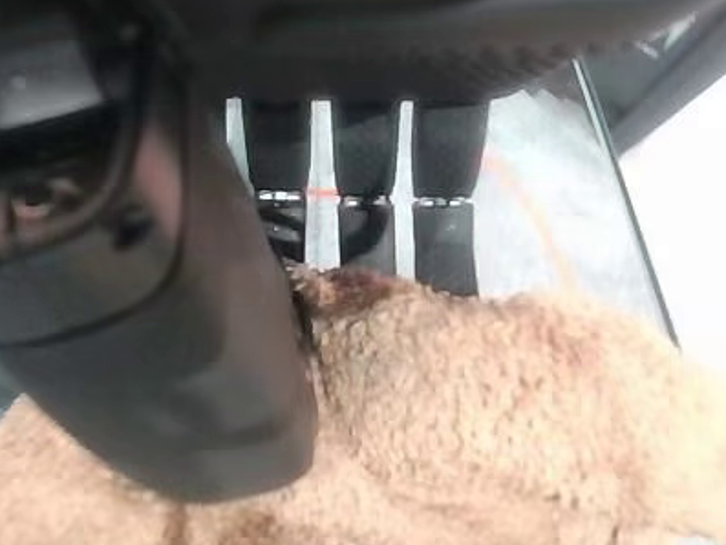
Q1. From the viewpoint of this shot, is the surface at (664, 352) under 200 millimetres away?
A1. yes

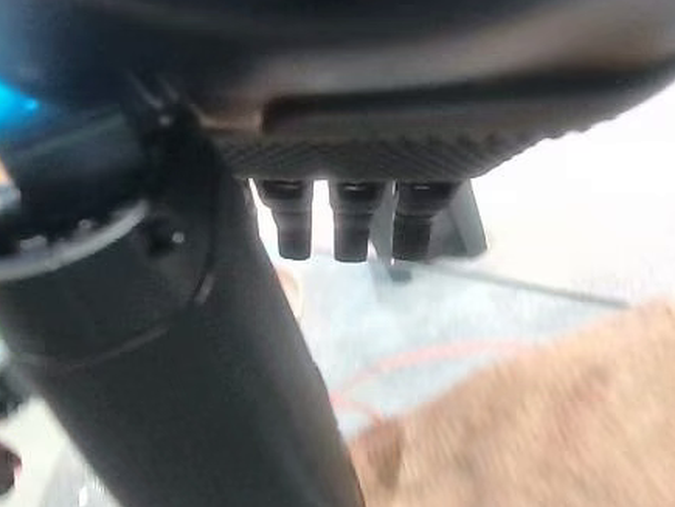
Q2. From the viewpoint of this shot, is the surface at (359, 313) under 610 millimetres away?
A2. yes

